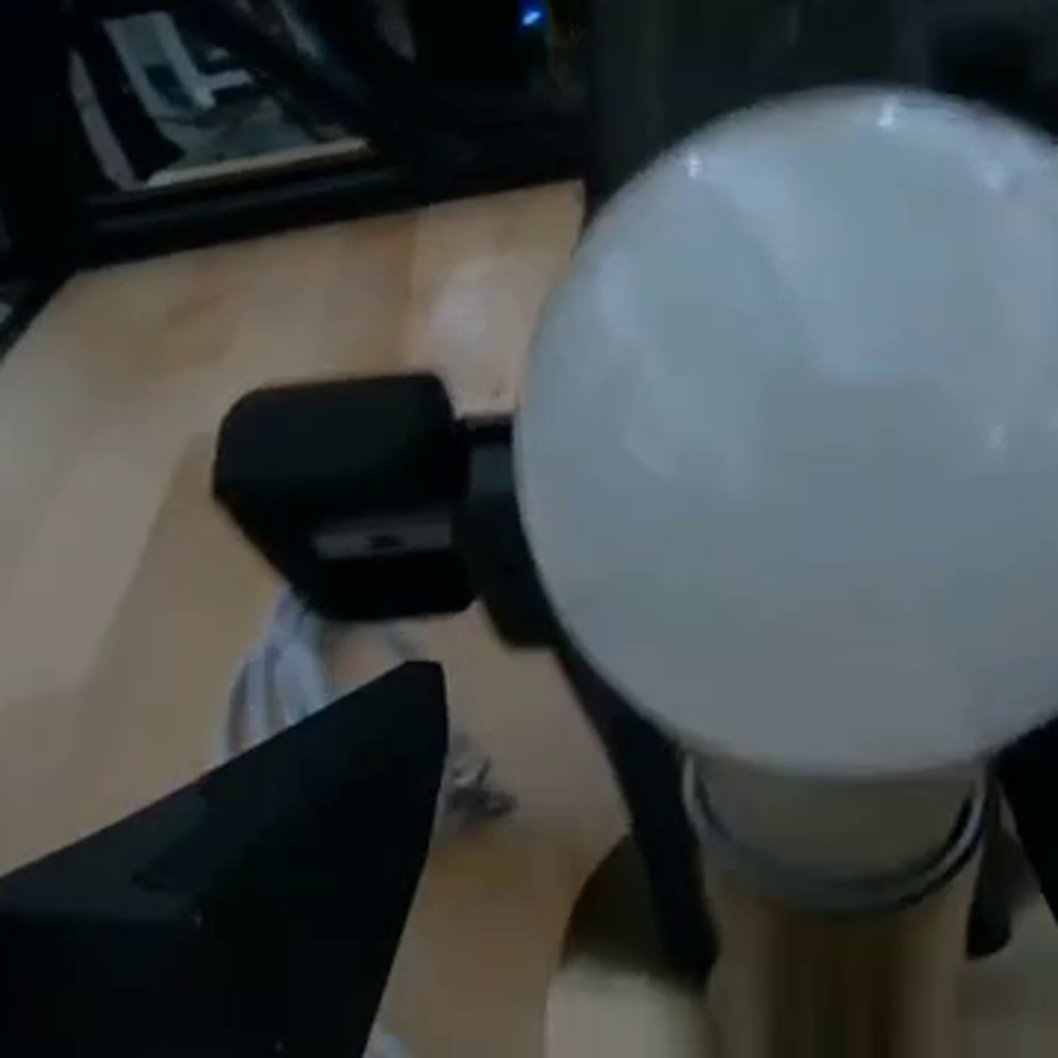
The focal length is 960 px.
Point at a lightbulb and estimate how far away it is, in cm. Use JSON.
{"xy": [859, 442], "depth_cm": 6.7}
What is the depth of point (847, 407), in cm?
6.7
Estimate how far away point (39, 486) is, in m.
0.36
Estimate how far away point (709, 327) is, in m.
0.07
